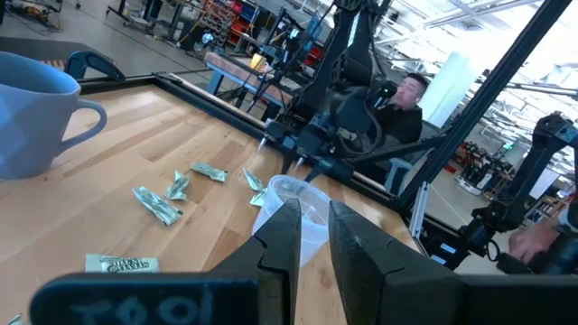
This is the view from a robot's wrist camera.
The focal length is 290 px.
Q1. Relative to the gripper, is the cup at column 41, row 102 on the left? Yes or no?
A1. yes

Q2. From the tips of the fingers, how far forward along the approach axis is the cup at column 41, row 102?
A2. 16.6 centimeters

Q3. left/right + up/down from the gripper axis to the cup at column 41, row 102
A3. left by 23.5 centimeters and up by 2.0 centimeters

